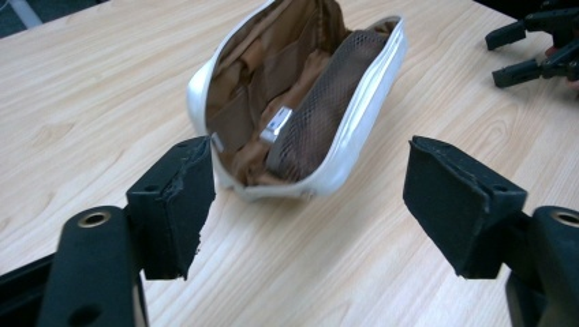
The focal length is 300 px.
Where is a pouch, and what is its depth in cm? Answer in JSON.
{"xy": [288, 90], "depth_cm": 31.9}
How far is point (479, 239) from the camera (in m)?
0.07
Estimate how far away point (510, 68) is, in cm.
33.1
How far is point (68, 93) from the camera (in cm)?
30.7
